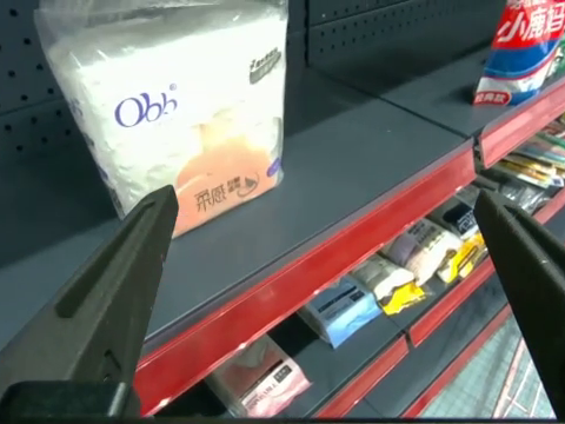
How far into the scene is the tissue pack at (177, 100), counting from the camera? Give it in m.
0.270 meters.

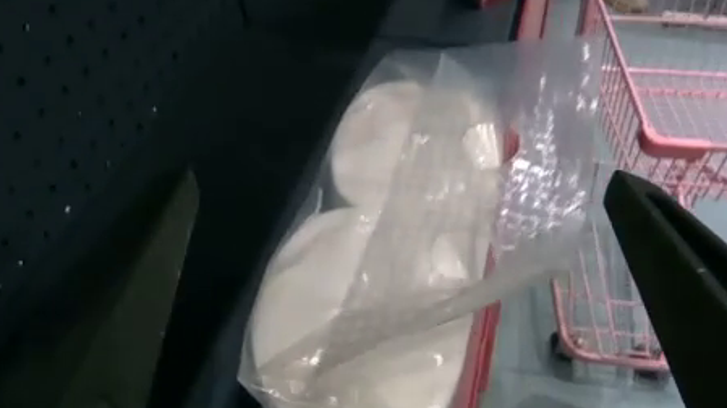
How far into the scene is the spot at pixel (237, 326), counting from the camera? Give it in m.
0.342 meters.

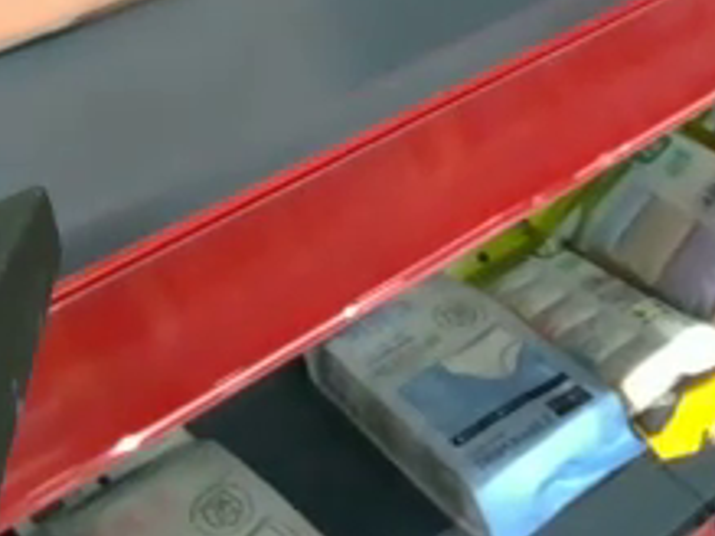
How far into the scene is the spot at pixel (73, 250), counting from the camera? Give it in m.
0.226 meters.

